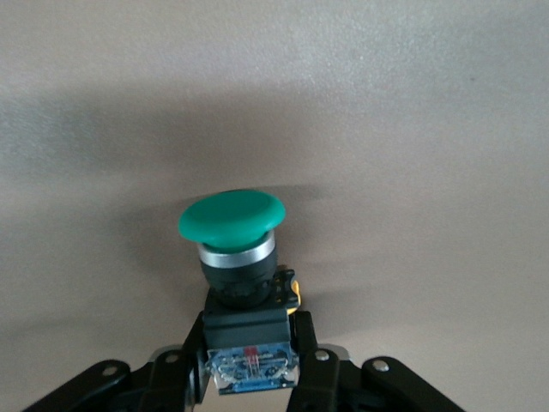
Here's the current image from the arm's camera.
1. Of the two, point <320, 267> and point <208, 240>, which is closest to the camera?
Looks like point <208, 240>.
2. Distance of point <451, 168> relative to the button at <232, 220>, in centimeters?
Straight line: 9.5 cm.
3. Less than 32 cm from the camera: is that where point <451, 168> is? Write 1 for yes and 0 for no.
1
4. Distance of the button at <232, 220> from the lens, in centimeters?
About 11.4 cm.
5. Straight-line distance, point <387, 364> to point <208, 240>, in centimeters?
Estimated: 7.1 cm.
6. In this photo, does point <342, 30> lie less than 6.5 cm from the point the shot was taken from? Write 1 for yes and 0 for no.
0
